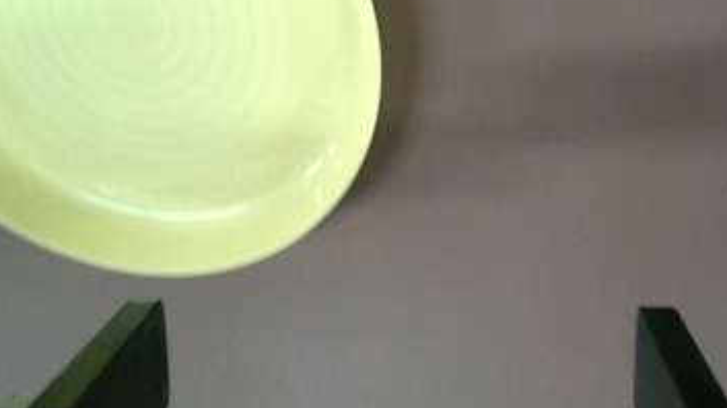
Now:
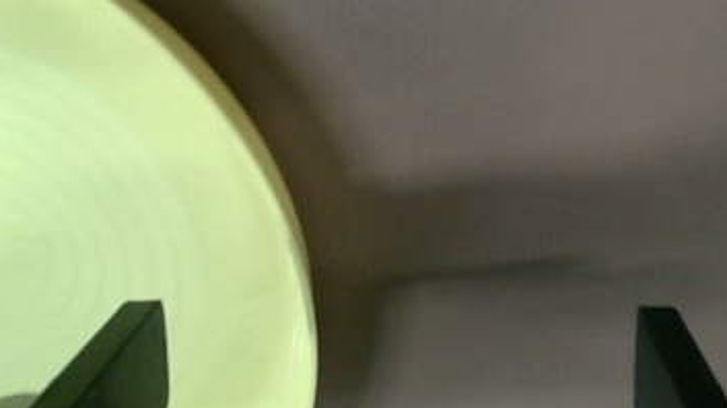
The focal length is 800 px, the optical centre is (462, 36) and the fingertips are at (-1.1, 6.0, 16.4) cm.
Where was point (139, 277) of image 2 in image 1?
[239, 58]
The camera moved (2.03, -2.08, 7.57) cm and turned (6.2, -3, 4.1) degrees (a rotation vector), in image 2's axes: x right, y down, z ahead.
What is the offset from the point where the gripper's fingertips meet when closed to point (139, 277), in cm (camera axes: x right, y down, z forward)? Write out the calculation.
In image 1: (239, 58)
Lens distortion: small
Corrected for the turn = (239, 58) rotated by (-6.2, 3, -4.1) degrees = (287, 159)
Shift in x = 287 - 139 = 148 px
Pixels from centre = 287 - 462 = -175 px
Depth = (focal length * move right - pixels from centre * move ahead) / shift = (800 * 2.03 - (-175) * 7.57) / 148 = (1624 - (-1324.75)) / 148 = 2948.75 / 148 = 19.9 cm
Right of the camera = (x - centre x) * depth / focal length = (139 - 462) * 19.9 / 800 = -8.0 cm
Down from the camera = (y - centre y) * depth / focal length = (277 - 36) * 19.9 / 800 = 6.0 cm
From the fingertips = (right, down, depth) - fingertips = (-8.0, 6.0, 19.9) - (-1.1, 6.0, 16.4) = (-6.9, 0.0, 3.5) cm
Between the fingers? no
